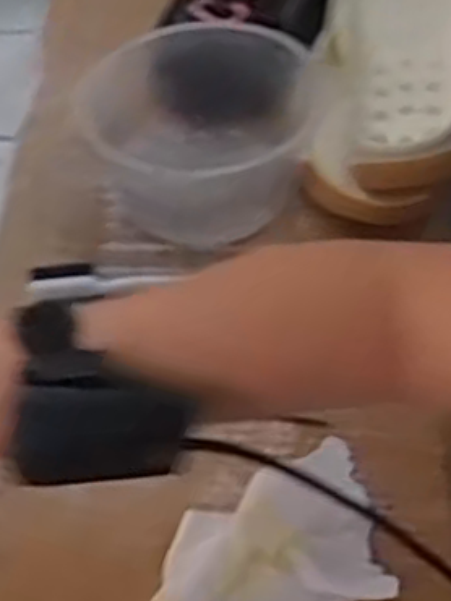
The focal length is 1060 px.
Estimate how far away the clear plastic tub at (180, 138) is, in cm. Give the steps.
Edges: (76, 106), (311, 106)
Actual span ≈ 14.0 cm
Span in the image = 311 − 76 = 235 px
Depth = focal length × actual span ÷ span in the image = 1060 × 14.0 ÷ 235 = 63.1 cm
